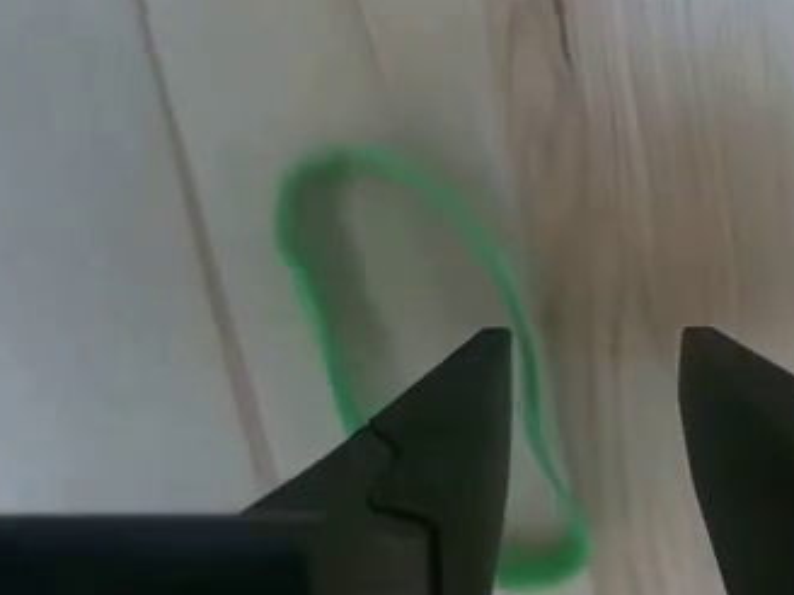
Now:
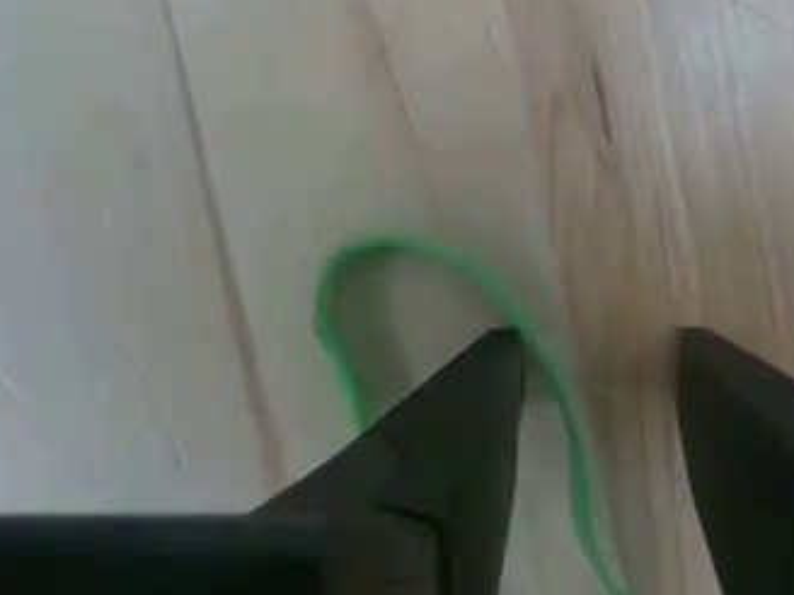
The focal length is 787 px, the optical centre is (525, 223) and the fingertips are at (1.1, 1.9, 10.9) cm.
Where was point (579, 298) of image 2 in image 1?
[534, 211]
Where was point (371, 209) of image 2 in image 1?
[331, 118]
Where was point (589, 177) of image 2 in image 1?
[546, 95]
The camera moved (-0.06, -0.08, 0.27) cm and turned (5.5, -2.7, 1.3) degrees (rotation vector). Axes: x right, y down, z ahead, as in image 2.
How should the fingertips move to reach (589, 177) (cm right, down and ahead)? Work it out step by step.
Same point in image 1: (546, 95)
Lens distortion: small
Corrected for the turn = (546, 95) rotated by (-5.5, 2.7, -1.3) degrees = (581, 171)
Parallax in x = 581 - 589 = -8 px, too small to triangulate
Estimated depth ≈ 9.0 cm
Right of the camera = (x - centre x) · depth / focal length = (589 - 525) · 9.0 / 787 = 0.7 cm
Down from the camera = (y - centre y) · depth / focal length = (177 - 223) · 9.0 / 787 = -0.5 cm
Offset = (right, down, depth) - fingertips = (0.7, -0.5, 9.0) - (1.1, 1.9, 10.9) = (-0.4, -2.4, -1.9) cm
Would the fingertips close on that exact spot? no
